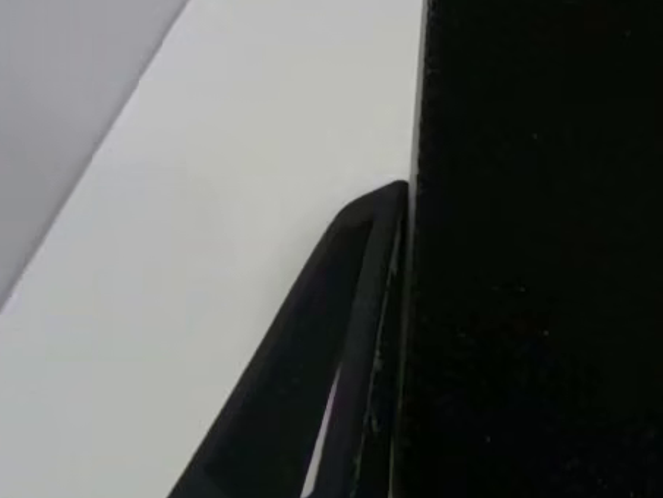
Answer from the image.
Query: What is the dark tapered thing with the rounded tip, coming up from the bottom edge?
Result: Probably a gripper finger
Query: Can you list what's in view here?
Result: I can see a pale, plain surface with a grey area in the corner, a dark tapered piece that looks like a gripper finger, and a large black surface with tiny specks.
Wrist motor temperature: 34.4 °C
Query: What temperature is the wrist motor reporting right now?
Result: The wrist motor is reporting 34.4 °C.
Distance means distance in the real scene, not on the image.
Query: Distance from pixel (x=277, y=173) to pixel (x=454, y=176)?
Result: Around 15.1cm.
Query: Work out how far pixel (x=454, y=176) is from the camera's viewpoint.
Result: I'd say 9.9cm.
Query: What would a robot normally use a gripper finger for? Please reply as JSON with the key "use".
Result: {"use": "grasping and holding objects"}
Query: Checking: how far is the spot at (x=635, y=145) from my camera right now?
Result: That's 9.6cm.
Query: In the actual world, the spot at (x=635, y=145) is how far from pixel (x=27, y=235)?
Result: Roughly 19.1cm.
